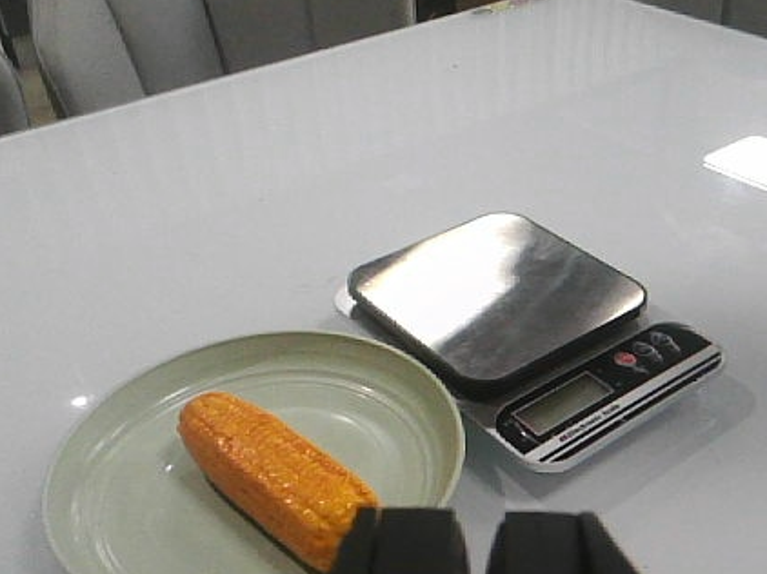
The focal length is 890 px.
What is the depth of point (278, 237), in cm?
66.6
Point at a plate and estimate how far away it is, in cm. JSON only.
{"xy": [139, 525], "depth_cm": 42.5}
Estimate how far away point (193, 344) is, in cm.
56.1
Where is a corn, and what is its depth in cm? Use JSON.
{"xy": [304, 498], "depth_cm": 38.5}
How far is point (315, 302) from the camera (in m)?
0.595
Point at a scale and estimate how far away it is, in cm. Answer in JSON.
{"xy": [542, 347], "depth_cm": 48.0}
